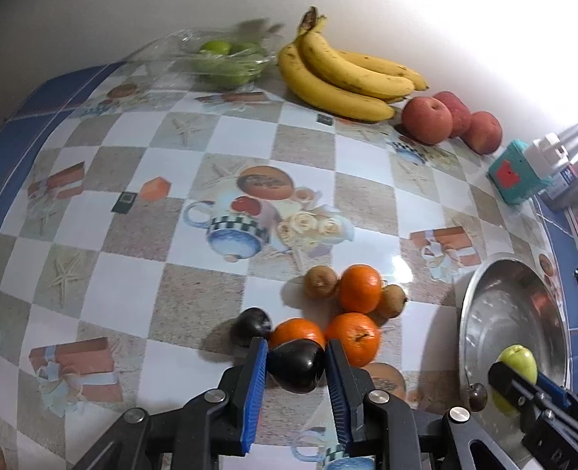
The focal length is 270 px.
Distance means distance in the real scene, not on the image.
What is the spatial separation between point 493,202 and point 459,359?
0.272 metres

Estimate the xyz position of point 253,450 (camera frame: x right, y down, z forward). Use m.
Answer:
(-0.025, 0.143, 0.138)

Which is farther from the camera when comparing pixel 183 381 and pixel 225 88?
pixel 225 88

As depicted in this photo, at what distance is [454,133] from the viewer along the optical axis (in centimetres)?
35.6

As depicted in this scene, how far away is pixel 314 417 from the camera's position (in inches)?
6.17

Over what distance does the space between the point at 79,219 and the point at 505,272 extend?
0.449 meters

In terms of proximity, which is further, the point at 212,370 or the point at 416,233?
the point at 416,233

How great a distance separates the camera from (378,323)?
201 millimetres

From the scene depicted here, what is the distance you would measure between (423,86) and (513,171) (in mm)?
186

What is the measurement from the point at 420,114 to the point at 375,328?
0.289 meters

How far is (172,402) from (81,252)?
0.151m

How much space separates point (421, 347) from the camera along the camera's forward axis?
7.68 inches

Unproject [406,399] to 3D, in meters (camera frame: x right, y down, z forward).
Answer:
(0.095, 0.128, 0.170)

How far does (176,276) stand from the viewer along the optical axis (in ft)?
0.633

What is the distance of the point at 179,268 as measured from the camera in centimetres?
19.7

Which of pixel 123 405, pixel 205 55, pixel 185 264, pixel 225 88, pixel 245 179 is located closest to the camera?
pixel 123 405

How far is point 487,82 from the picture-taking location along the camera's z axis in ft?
1.096

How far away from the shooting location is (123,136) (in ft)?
0.839

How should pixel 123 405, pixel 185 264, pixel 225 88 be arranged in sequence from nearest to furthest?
pixel 123 405 → pixel 185 264 → pixel 225 88

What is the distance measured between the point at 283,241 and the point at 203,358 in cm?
11.1

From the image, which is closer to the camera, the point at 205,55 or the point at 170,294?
the point at 170,294

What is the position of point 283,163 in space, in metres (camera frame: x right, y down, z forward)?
(-0.006, -0.072, 0.264)

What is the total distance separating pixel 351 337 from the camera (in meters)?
0.160
